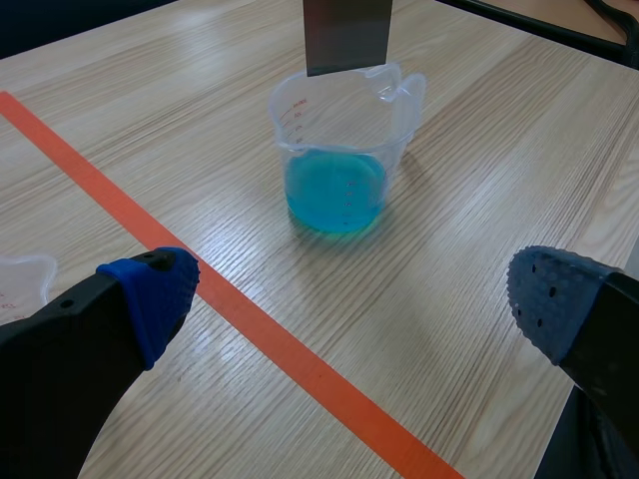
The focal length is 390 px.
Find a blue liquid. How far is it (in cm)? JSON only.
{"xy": [333, 189], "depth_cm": 25.3}
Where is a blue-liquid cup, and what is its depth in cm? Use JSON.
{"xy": [346, 125], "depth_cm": 30.6}
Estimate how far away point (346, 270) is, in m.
0.271
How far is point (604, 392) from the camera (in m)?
0.075
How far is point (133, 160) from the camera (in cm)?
33.1
